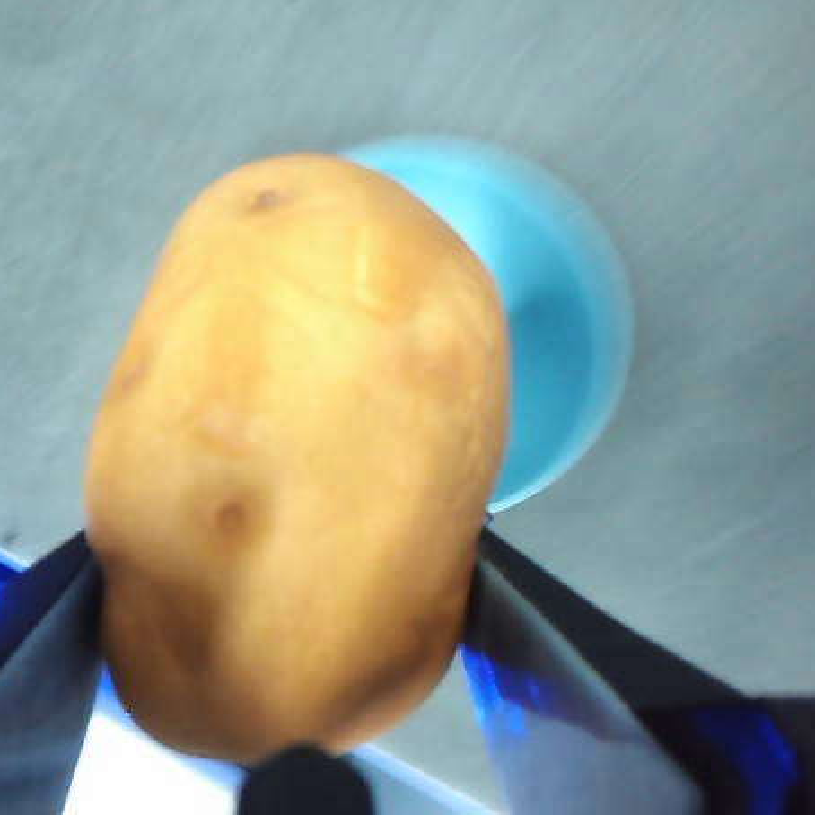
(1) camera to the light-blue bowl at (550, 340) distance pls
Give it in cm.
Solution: 26.4
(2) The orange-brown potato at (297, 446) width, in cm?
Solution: 5.3
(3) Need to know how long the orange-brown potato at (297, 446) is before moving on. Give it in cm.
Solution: 8.0
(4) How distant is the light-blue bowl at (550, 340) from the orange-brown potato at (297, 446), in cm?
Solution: 19.1
